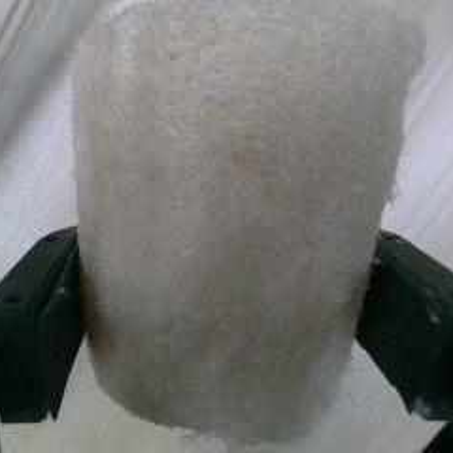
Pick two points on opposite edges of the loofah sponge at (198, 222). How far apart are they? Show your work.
Actual size ≈ 5.2 cm
Edges: (80, 222), (378, 222)
Size in the image = 378 − 80 = 298 px
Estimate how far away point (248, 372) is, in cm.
7.2
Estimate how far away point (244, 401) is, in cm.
7.4
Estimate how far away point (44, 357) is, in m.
0.07
